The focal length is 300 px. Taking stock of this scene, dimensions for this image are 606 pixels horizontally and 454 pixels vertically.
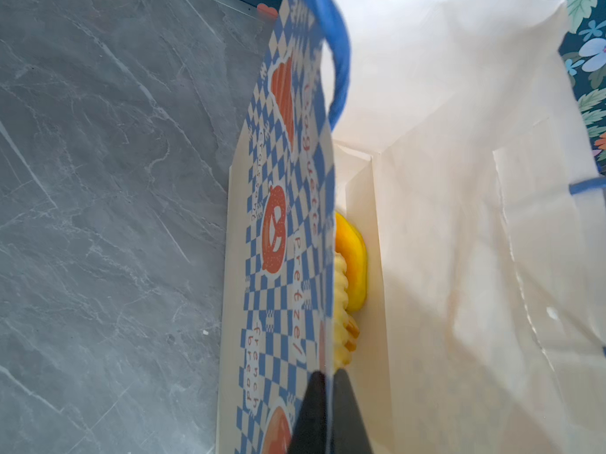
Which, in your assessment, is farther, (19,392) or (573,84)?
(573,84)

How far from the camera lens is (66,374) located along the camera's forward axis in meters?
0.27

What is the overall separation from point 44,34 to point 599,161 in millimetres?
1038

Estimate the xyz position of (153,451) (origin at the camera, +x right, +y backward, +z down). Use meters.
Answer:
(-0.127, -0.277, 0.181)

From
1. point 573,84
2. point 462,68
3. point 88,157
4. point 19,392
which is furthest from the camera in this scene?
point 573,84

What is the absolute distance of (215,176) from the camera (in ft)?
1.15

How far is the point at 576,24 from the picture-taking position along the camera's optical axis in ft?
1.26

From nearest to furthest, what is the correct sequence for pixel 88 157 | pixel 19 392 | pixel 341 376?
pixel 341 376 < pixel 19 392 < pixel 88 157

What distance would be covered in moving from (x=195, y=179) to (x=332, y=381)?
0.992 feet

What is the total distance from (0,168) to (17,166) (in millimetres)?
12

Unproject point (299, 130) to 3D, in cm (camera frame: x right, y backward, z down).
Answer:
(-0.1, -9.1, -2.8)

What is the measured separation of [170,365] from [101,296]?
0.09m

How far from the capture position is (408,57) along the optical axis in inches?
6.43

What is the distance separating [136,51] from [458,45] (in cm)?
36.2

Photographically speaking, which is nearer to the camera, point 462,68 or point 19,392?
point 462,68

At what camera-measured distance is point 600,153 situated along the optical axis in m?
0.62

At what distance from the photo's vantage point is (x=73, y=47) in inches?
13.37

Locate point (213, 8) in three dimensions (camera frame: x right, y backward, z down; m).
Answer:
(-0.119, -0.408, -0.279)

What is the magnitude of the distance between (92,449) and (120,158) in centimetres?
24.6

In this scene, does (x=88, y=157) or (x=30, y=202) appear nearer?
(x=30, y=202)

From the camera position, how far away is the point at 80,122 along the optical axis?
1.062ft

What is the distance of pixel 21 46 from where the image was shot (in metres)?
0.33

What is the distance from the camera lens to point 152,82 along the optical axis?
13.98 inches
